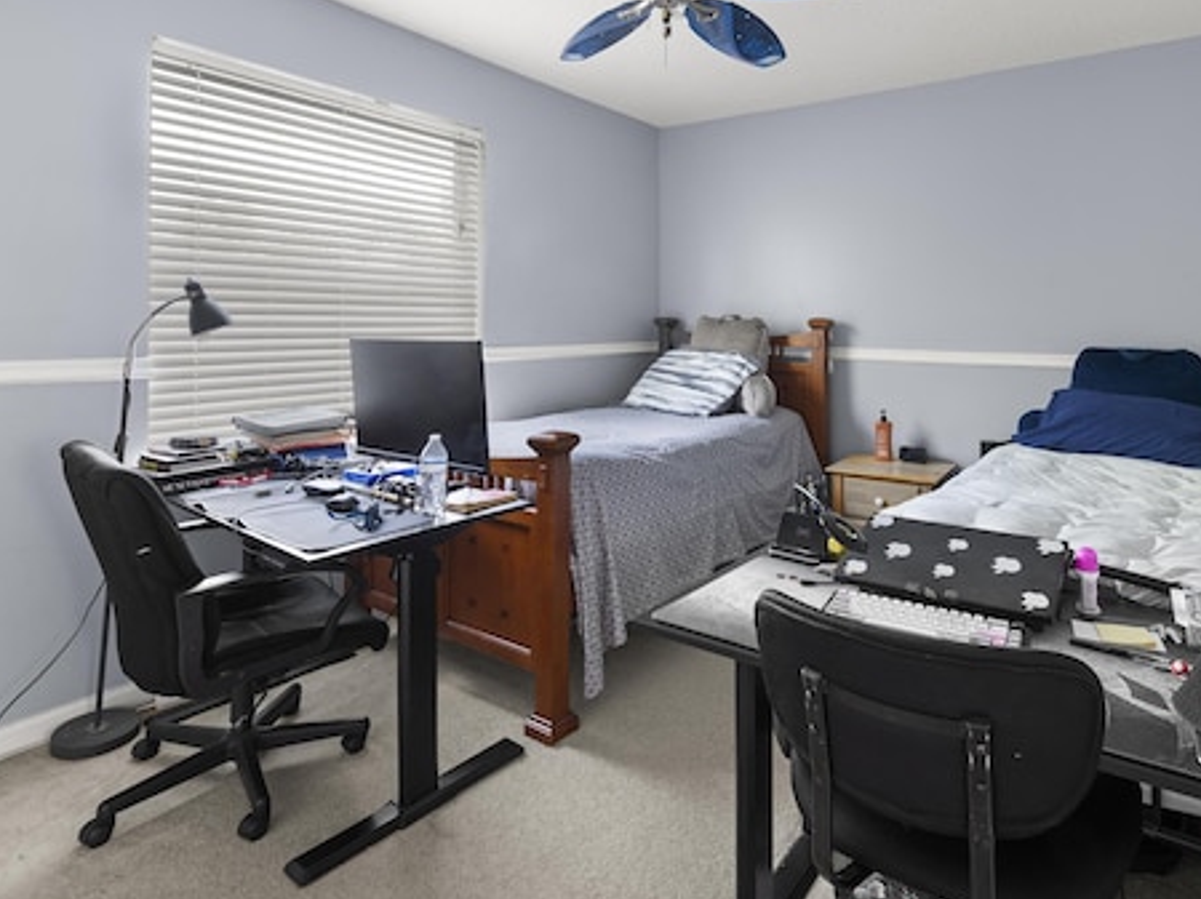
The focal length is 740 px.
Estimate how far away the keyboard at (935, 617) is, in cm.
125.7
